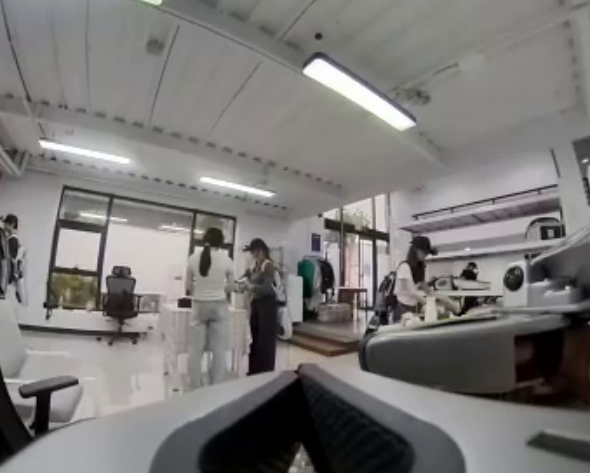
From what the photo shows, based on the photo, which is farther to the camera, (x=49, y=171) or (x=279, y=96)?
(x=49, y=171)

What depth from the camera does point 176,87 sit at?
2.17 metres

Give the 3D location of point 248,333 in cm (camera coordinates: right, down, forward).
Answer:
(-47.1, 97.5, 251.8)

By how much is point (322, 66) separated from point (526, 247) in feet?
7.92

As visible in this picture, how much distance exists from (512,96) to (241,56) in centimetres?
251.6

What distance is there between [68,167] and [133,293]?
7.561ft

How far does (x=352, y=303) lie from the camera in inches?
193.33

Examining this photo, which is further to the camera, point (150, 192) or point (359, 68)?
point (150, 192)

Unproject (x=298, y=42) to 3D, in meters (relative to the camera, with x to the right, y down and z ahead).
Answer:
(0.030, -1.460, 1.716)

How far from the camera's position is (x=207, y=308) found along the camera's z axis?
2134mm

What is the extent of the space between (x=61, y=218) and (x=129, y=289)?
1.64 metres

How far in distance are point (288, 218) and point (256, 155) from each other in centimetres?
194.1

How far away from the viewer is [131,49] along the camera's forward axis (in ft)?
5.41

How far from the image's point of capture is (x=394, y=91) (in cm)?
215.4

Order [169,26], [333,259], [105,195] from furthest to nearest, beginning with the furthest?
[333,259]
[105,195]
[169,26]

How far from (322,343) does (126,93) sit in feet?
12.80

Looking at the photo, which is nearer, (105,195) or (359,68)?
(359,68)

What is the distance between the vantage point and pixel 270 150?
3385mm

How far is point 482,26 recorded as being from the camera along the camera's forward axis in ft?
4.36

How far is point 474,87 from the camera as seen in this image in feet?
6.40

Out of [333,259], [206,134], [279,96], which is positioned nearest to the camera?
[279,96]

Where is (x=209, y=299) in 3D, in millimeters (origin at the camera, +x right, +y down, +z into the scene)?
(-727, 544, 2139)

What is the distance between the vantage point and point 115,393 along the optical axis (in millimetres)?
1756
